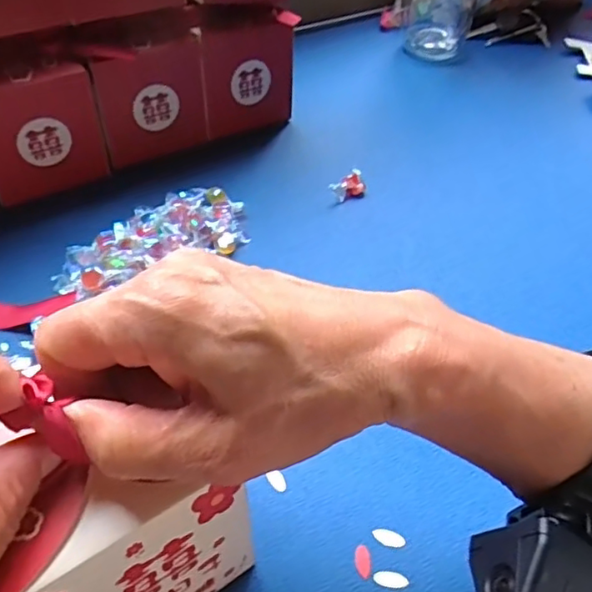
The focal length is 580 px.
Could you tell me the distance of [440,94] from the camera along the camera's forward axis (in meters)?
0.58

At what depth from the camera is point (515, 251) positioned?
394 millimetres

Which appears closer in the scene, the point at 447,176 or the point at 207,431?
the point at 207,431

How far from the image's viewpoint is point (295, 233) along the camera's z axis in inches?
16.05

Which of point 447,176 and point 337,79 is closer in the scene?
point 447,176

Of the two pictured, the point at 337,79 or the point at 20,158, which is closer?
the point at 20,158

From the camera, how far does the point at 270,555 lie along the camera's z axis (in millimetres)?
249

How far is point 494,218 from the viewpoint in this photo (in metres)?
0.42

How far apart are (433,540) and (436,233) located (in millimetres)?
220

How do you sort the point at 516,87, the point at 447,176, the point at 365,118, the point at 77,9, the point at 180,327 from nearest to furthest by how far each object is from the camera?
the point at 180,327 → the point at 77,9 → the point at 447,176 → the point at 365,118 → the point at 516,87

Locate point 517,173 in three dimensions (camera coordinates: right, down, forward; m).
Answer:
(0.175, -0.097, 0.458)

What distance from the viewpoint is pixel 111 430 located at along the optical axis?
0.529 feet

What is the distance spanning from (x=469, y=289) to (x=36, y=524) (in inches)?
11.08

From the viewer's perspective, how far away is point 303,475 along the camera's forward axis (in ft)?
0.91

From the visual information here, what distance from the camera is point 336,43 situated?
652 millimetres

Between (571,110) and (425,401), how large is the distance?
1.568ft

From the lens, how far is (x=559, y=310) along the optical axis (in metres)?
0.36

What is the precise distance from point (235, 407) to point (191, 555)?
0.236ft

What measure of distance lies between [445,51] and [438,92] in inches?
3.39

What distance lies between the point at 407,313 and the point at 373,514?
0.408 ft

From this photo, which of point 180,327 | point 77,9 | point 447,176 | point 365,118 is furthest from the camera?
point 365,118

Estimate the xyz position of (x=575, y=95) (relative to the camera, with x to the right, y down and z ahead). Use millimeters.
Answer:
(274, -197, 567)

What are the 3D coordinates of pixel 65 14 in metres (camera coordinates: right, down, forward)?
(-0.153, -0.187, 0.384)
